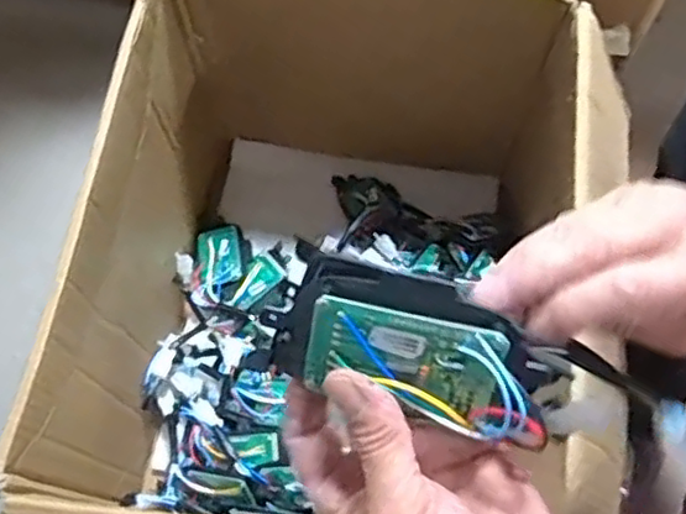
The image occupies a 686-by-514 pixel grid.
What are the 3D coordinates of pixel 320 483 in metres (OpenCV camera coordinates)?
(-0.010, 0.098, 0.326)

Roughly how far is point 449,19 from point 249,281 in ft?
1.27

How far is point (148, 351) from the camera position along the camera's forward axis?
2.723ft

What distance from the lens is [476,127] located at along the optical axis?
35.88 inches

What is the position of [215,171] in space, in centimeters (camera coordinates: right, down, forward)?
(-16.8, -11.3, 100.4)

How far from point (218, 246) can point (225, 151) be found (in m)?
0.14

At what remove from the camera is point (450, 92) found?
86.4 cm

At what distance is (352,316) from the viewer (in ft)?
0.97

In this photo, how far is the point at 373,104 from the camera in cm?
90.7

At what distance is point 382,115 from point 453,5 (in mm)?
217

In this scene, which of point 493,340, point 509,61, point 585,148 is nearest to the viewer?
point 493,340

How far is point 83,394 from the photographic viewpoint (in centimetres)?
67.0

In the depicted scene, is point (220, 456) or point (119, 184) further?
point (220, 456)

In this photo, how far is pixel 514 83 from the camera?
821 millimetres

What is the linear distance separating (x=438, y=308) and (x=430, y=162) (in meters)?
0.71

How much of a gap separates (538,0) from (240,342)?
48.8 cm

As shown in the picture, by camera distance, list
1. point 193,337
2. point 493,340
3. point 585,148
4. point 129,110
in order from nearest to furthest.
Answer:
point 493,340 < point 585,148 < point 129,110 < point 193,337

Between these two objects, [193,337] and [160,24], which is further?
[193,337]

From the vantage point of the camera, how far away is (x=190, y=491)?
2.662 feet

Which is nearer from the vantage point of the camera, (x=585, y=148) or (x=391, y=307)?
(x=391, y=307)

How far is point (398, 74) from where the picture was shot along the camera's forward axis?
33.20 inches

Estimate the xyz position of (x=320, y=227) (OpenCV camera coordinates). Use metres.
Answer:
(-0.031, -0.041, 1.066)

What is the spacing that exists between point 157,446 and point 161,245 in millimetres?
240
